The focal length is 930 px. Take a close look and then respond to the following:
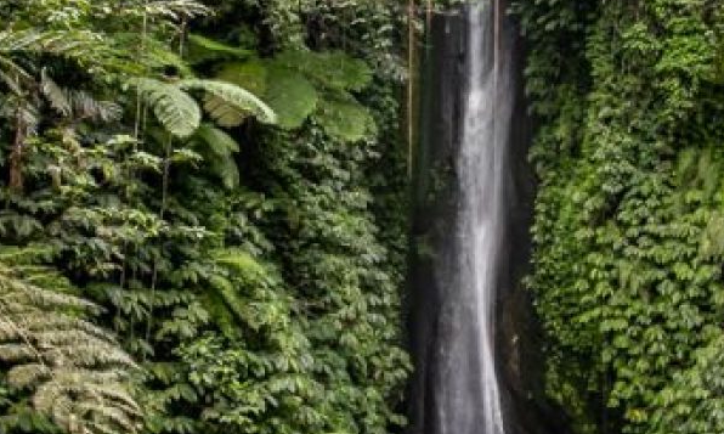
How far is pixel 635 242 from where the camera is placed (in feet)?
33.5

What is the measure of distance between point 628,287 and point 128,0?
19.2 feet

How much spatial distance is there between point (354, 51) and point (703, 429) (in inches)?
227

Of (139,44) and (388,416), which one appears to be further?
(388,416)

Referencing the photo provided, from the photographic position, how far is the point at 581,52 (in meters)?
11.6

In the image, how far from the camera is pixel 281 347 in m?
7.87

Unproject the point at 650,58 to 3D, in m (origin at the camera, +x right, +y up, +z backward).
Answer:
(3.35, 1.84, -10.42)

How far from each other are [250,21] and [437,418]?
6441 millimetres

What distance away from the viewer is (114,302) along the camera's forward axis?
705 centimetres

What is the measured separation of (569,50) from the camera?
11944 millimetres

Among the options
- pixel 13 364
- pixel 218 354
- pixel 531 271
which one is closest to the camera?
pixel 13 364

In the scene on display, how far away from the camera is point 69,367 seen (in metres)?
4.82

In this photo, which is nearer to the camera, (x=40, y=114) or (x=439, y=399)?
(x=40, y=114)

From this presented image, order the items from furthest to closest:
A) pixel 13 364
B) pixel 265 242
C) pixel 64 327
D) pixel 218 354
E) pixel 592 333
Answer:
pixel 592 333, pixel 265 242, pixel 218 354, pixel 13 364, pixel 64 327

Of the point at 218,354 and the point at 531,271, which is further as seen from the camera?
the point at 531,271

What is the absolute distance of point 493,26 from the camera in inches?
555

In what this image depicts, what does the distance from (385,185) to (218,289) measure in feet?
17.4

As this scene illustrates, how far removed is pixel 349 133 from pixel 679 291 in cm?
387

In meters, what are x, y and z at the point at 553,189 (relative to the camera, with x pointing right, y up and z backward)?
(2.47, 0.36, -11.77)

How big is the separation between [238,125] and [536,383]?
18.0ft

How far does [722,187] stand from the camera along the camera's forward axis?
9.65 m

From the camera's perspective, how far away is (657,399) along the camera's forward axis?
9406mm

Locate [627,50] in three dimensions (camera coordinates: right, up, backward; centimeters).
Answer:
(316, 199, -1071)
